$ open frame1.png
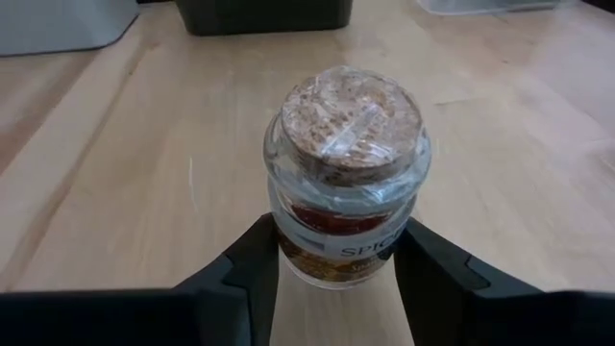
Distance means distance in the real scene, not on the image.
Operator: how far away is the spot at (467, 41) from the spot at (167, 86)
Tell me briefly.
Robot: Looks like 27.7 cm.
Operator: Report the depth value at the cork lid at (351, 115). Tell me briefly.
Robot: Looks like 7.2 cm.
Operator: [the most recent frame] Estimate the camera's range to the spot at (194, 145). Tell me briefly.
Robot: 19.9 cm.
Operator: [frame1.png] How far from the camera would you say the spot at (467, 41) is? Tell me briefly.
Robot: 29.3 cm from the camera.
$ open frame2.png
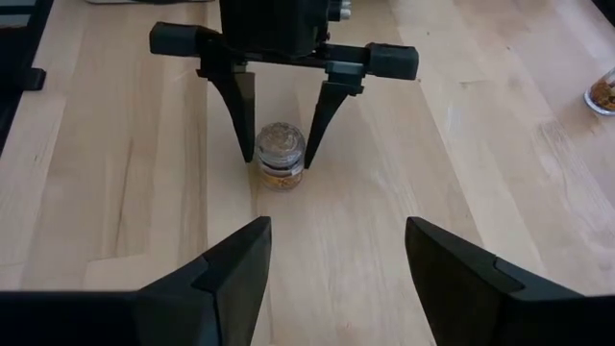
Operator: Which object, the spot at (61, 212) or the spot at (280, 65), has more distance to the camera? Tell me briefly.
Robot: The spot at (280, 65).
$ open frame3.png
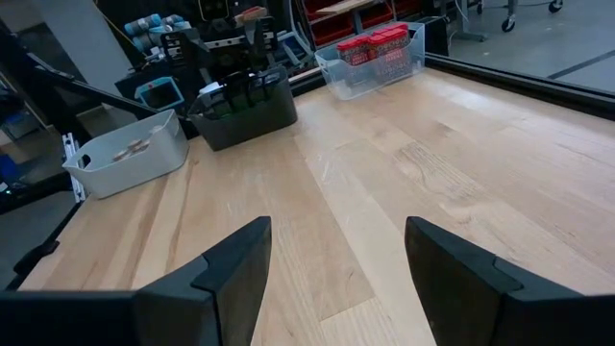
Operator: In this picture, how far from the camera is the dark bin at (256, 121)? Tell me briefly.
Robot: About 56.6 cm.
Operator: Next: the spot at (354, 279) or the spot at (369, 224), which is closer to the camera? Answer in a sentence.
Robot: The spot at (354, 279) is closest.
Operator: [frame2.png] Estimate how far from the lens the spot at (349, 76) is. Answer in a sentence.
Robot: Its depth is about 21.3 cm.
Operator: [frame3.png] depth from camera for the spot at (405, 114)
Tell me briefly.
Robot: Around 47.2 cm.
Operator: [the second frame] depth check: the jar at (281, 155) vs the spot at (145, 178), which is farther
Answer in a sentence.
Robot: The spot at (145, 178), it's more distant.
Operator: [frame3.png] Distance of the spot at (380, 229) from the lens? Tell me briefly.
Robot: Estimated at 29.4 cm.
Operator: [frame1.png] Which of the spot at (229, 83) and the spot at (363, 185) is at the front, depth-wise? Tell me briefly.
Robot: Closer: the spot at (363, 185)
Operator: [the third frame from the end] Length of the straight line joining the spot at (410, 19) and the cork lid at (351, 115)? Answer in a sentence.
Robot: The distance is about 32.9 cm.
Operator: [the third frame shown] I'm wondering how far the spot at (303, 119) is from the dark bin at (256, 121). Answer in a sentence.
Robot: My estimate is 8.9 cm.
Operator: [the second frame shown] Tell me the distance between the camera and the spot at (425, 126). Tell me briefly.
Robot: Roughly 32.2 cm from the viewpoint.
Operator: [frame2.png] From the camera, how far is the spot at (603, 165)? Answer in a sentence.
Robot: The depth is 31.3 cm.
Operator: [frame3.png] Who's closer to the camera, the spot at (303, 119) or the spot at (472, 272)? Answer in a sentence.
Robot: The spot at (472, 272) sits closer.
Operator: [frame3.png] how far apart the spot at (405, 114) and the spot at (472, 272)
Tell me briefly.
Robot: Straight line: 43.5 cm.
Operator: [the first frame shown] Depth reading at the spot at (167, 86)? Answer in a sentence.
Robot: I'd say 25.5 cm.
